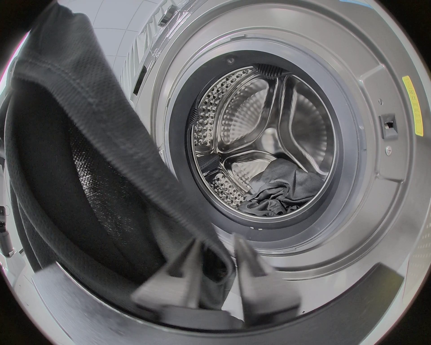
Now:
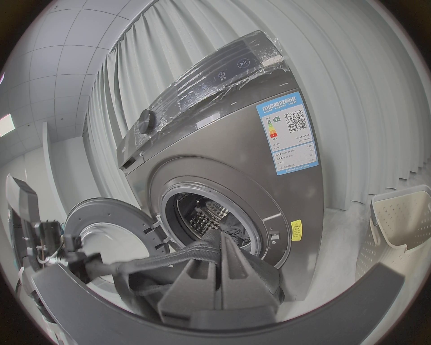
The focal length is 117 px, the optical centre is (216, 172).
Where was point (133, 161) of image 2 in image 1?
[144, 76]
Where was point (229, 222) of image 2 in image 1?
[266, 177]
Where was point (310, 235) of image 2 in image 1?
out of view
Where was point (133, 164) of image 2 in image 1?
[144, 80]
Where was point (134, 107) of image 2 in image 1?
hidden
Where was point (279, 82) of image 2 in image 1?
out of view
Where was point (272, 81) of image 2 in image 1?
out of view
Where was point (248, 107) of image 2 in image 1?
out of view
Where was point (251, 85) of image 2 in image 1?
out of view
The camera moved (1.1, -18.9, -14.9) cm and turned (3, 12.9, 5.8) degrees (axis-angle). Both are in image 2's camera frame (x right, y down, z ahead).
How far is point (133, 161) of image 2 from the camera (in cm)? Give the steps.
Match in image 1: (144, 76)
Lens distortion: too large to triangulate
Depth ~ 33.6 cm
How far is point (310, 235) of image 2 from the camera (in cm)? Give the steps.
Match in image 1: out of view, so can't triangulate
Depth ~ 17.2 cm
